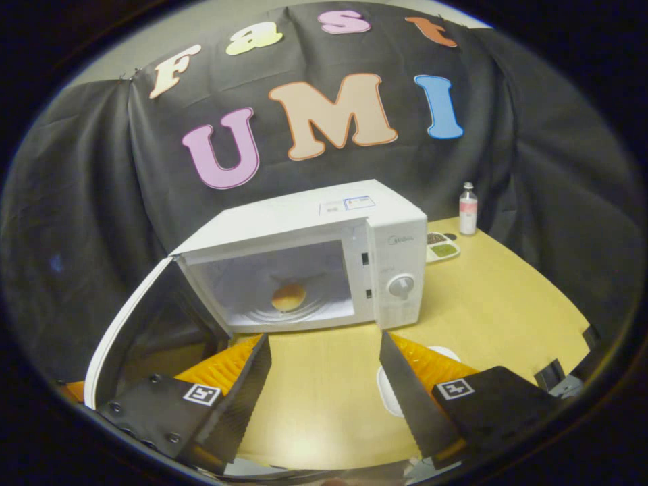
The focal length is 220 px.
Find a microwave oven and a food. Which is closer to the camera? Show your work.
Microwave oven: at (349, 260), depth ~ 33.2 cm
Food: at (289, 295), depth ~ 45.8 cm
Comparison: 33.2 < 45.8
Answer: microwave oven
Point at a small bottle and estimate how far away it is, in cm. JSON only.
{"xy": [469, 198], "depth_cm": 53.7}
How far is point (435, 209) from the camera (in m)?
0.71
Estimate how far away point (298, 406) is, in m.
0.27
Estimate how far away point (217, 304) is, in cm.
40.0
